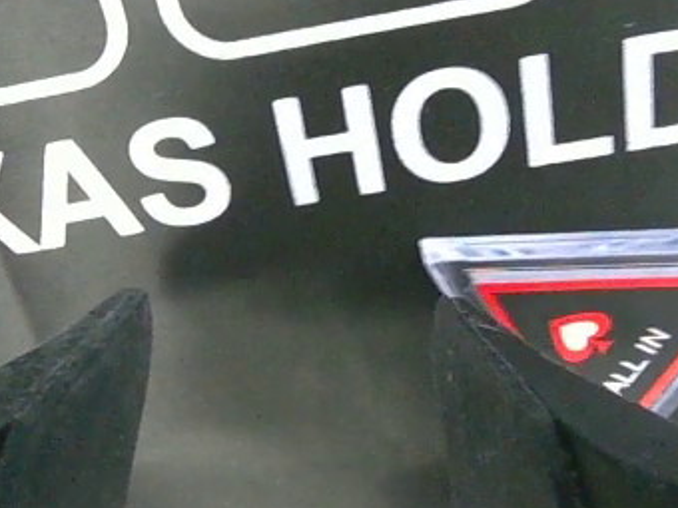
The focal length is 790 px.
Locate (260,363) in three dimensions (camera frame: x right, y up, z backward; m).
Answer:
(-0.017, -0.023, -0.171)

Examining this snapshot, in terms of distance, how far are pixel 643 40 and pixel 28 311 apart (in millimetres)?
132

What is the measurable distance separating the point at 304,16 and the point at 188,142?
32mm

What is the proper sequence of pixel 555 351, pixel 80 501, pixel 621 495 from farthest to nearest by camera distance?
pixel 555 351 → pixel 80 501 → pixel 621 495

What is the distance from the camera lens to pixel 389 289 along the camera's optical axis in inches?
6.39

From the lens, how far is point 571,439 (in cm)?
8.2

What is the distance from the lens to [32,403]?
3.51 inches

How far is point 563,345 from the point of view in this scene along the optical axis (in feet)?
0.549

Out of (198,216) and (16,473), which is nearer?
(16,473)

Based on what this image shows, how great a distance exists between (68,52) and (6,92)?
15 millimetres

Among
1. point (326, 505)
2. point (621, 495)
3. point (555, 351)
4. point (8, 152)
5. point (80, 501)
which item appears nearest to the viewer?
point (621, 495)

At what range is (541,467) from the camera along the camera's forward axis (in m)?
0.084

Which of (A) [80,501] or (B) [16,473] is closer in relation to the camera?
(B) [16,473]

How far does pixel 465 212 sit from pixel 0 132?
91mm

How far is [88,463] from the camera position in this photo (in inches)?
4.14

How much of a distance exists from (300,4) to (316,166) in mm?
31

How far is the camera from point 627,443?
0.080 m

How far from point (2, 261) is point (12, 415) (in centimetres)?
8.2

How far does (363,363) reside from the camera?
17.1cm

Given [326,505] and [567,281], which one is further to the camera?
[326,505]

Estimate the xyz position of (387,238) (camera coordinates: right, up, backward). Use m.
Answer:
(0.010, 0.003, -0.157)

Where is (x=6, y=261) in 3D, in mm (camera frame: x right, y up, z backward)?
(-68, -2, -159)

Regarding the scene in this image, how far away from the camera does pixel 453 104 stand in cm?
14.4
